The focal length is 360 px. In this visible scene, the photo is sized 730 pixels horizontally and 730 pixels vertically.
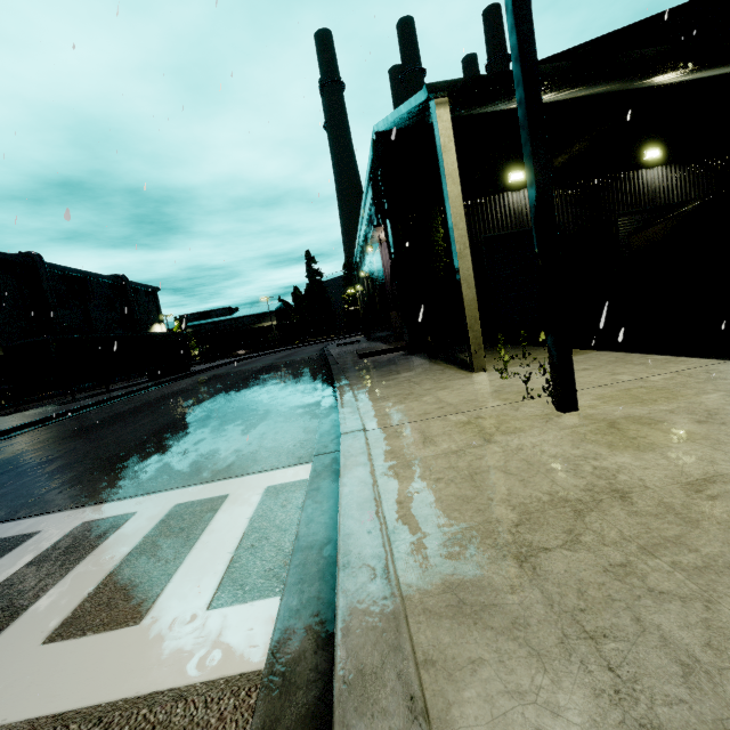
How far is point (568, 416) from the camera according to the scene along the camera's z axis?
3.94 m

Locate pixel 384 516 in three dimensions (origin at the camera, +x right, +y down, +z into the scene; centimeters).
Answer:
(14, 107, 260)

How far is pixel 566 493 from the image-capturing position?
248 cm

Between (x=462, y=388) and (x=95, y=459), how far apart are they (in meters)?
7.05

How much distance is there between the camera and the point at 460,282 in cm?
725

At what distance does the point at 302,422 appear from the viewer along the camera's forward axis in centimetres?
696

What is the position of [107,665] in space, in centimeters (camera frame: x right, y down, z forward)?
(-145, 170, 206)

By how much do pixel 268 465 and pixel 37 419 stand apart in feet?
47.9

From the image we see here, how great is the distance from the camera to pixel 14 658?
224cm

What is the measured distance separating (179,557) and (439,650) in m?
2.46

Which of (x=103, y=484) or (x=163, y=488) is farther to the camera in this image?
(x=103, y=484)

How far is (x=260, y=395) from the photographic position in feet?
38.3

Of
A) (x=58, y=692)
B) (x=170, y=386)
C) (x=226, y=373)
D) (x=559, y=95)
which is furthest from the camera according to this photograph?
(x=226, y=373)

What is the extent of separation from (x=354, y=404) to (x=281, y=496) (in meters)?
2.69

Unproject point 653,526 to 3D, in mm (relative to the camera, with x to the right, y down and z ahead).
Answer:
(1578, 884, 2000)

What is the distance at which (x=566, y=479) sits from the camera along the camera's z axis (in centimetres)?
265

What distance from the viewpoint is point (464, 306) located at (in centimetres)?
724

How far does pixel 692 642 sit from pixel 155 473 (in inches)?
234

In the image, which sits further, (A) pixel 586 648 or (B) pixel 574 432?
(B) pixel 574 432

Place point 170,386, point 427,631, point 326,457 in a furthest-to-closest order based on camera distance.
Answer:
point 170,386 > point 326,457 > point 427,631

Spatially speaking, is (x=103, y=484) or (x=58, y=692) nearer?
(x=58, y=692)

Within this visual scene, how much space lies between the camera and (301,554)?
2.65m

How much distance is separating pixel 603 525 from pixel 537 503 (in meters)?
0.40
